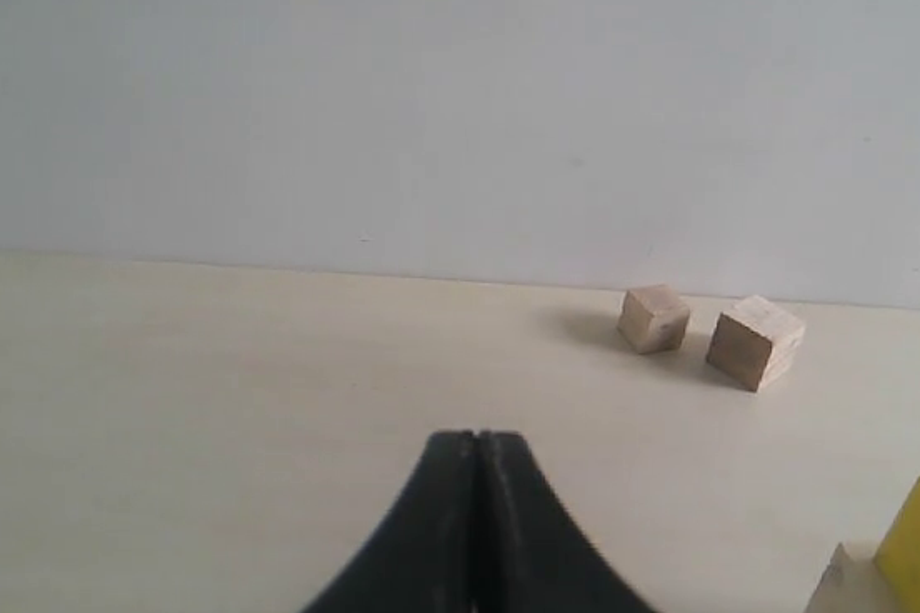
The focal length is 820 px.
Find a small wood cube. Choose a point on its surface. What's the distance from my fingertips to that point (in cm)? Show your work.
Where the fingertips would meet: pixel (486, 493), depth ≈ 12.0 cm
Small wood cube: pixel (757, 335), depth ≈ 63.4 cm
Ahead = object depth - fingertip depth = 63.4 - 12.0 = 51.4 cm
Right of the fingertips ≈ 21.6 cm
Down from the fingertips ≈ 1.5 cm
Straight-line distance = √(ahead² + right² + down²) = √(51.4² + 21.6² + 1.5²) = 55.8 cm
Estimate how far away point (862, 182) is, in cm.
70.7
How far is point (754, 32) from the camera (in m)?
0.627
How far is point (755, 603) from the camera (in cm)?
47.8
